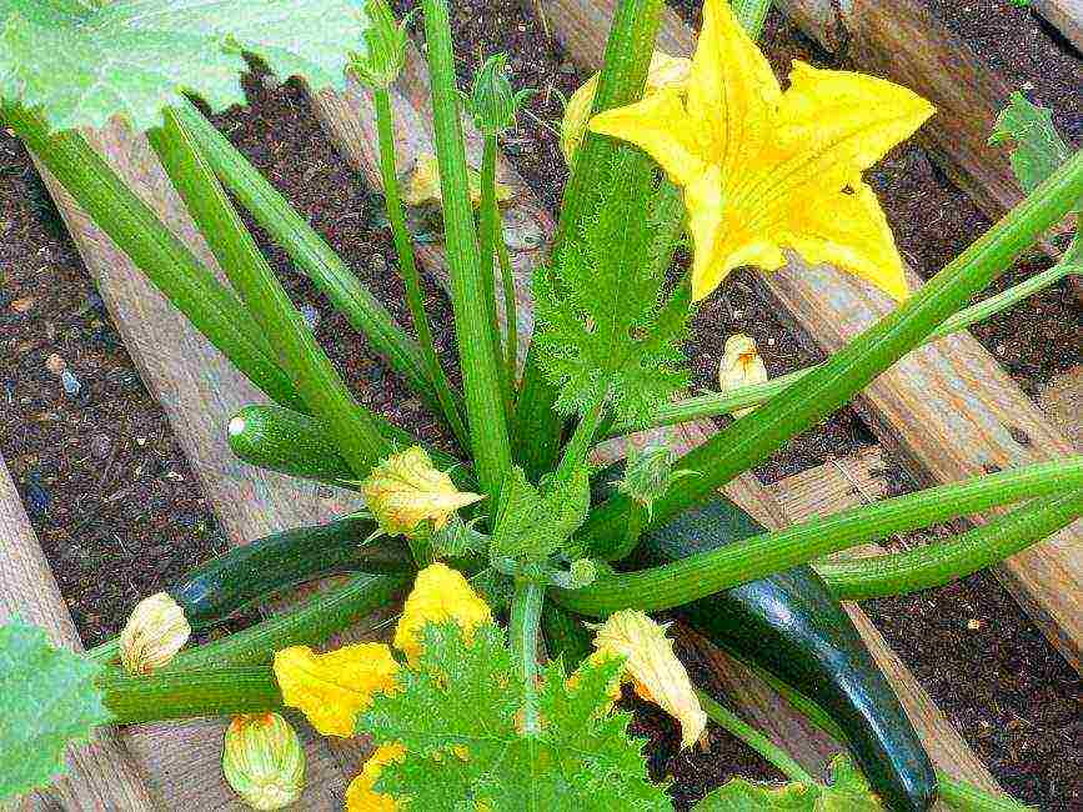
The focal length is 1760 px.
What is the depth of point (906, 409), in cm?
107.3
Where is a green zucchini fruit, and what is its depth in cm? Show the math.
Position in the image: (315, 446)
Edge pixels: (227, 431), (472, 476)
Span in pixels = √((472 − 227)² + (476 − 431)²) = 249 px
Real span ≈ 12.9 cm
Depth = focal length × real span ÷ span in pixels = 1760 × 12.9 ÷ 249 = 91.2 cm
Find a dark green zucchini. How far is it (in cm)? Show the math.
Position in the image: (284, 567)
Edge pixels: (174, 597), (404, 540)
Span in pixels = √((404 − 174)² + (597 − 540)²) = 237 px
Real span ≈ 12.1 cm
Depth = focal length × real span ÷ span in pixels = 1760 × 12.1 ÷ 237 = 89.9 cm
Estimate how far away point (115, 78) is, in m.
0.65
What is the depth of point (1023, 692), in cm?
101.8
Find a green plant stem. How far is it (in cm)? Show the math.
Position in the image: (780, 382)
Edge pixels: (603, 435), (1072, 270)
Span in pixels = √((1072 − 603)² + (435 − 270)²) = 497 px
Real span ≈ 26.7 cm
Depth = focal length × real span ÷ span in pixels = 1760 × 26.7 ÷ 497 = 94.6 cm
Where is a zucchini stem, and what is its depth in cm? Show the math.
Position in the image: (412, 265)
Edge pixels: (372, 90), (462, 447)
Span in pixels = √((462 − 372)² + (447 − 90)²) = 368 px
Real span ≈ 20.2 cm
Depth = focal length × real span ÷ span in pixels = 1760 × 20.2 ÷ 368 = 96.6 cm
